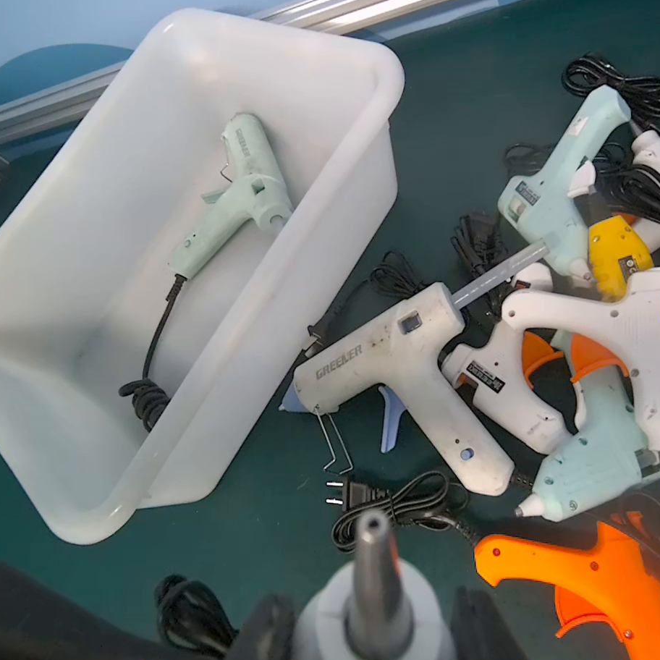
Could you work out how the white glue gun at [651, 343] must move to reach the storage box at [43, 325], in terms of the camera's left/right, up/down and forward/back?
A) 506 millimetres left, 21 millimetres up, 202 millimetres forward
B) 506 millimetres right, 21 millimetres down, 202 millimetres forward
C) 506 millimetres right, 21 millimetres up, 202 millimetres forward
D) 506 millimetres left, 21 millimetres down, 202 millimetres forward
A
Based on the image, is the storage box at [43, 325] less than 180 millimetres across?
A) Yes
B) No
B
